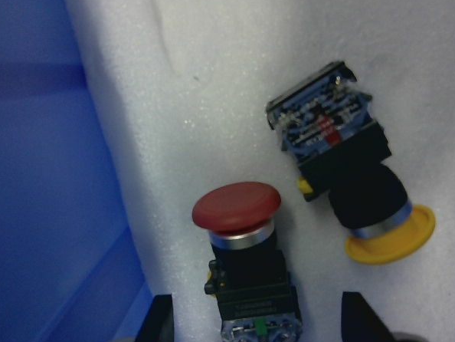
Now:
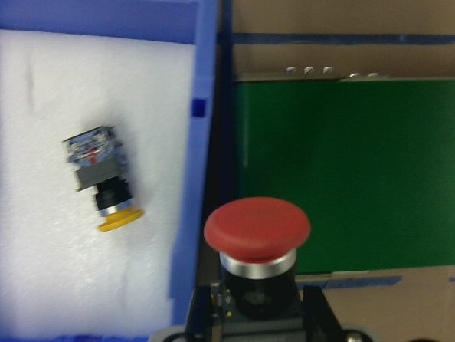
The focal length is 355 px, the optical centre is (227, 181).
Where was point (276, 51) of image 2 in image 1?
out of view
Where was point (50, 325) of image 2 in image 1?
out of view
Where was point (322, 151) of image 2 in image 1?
out of view
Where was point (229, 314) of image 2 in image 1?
moved
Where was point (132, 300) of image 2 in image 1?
out of view
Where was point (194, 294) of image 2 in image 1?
on the gripper
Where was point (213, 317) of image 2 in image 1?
on the gripper
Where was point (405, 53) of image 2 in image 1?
out of view
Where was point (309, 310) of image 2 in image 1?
on the gripper
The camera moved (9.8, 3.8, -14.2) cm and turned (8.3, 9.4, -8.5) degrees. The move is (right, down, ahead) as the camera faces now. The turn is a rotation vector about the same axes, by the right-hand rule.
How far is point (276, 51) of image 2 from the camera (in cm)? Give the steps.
Match in image 1: out of view, so can't triangulate
Depth ≈ 32.5 cm
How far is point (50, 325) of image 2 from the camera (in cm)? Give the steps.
Match in image 1: out of view, so can't triangulate
Depth ≈ 31.2 cm
